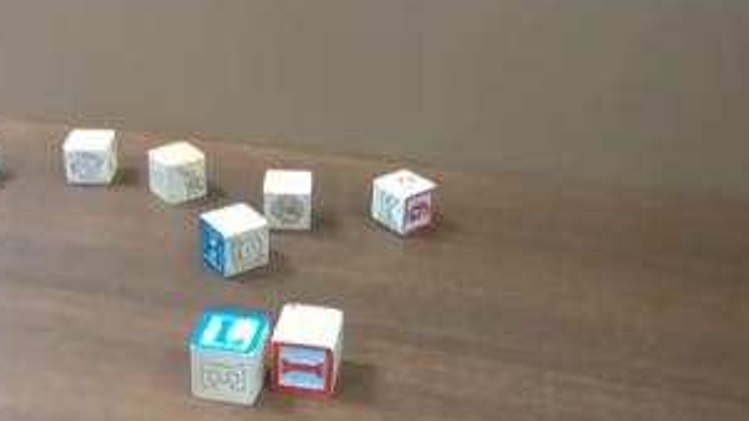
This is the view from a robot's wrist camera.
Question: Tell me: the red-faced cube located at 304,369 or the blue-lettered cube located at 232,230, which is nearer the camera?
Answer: red-faced cube

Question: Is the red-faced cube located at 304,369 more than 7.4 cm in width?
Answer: No

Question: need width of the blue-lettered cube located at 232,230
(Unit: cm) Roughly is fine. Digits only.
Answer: 4

